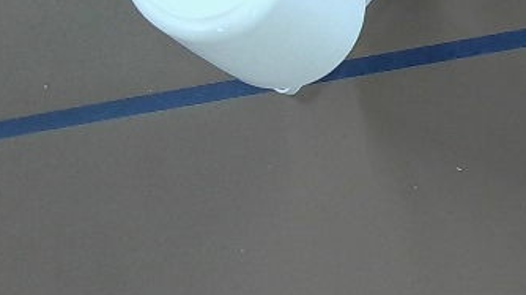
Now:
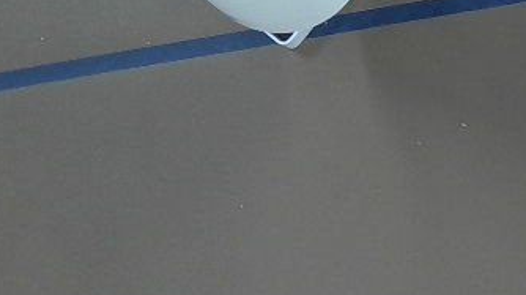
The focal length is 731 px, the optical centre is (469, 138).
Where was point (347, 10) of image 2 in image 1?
[344, 60]
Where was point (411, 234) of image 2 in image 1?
[409, 277]
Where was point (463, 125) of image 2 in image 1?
[459, 169]
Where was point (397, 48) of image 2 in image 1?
[394, 94]
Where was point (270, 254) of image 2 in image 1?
out of view
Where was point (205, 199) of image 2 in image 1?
[206, 244]
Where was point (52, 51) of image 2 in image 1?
[55, 98]
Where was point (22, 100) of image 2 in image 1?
[26, 147]
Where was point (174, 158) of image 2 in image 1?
[175, 203]
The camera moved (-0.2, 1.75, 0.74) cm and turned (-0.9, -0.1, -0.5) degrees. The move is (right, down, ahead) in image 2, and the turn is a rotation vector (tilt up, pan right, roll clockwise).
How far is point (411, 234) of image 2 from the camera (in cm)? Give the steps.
Same point in image 1: (409, 277)
Lens distortion: small
With the camera's turn undone = (409, 277) rotated by (0.9, 0.1, 0.5) degrees = (409, 265)
Disparity in y = 265 - 234 = 31 px
Pixels from centre = 265 - 138 = 127 px
Depth = (focal length * move down - pixels from centre * move ahead) / disparity = (731 * 1.75 - 127 * 0.74) / 31 = (1279.25 - 93.98) / 31 = 1185.27 / 31 = 38.2 cm
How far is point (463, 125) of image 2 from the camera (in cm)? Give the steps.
Same point in image 1: (459, 169)
Lens distortion: small
With the camera's turn undone = (459, 169) rotated by (0.9, 0.1, 0.5) degrees = (460, 157)
Disparity in y = 157 - 125 = 32 px
Pixels from centre = 157 - 138 = 19 px
Depth = (focal length * move down - pixels from centre * move ahead) / disparity = (731 * 1.75 - 19 * 0.74) / 32 = (1279.25 - 14.06) / 32 = 1265.19 / 32 = 39.5 cm
